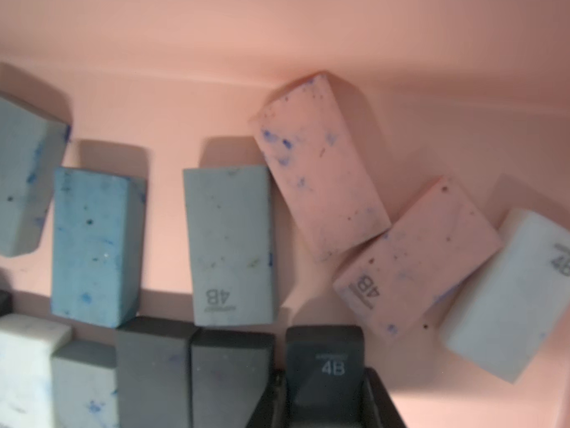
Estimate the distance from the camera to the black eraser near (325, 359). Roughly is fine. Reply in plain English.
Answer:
It's 0.08 metres away.
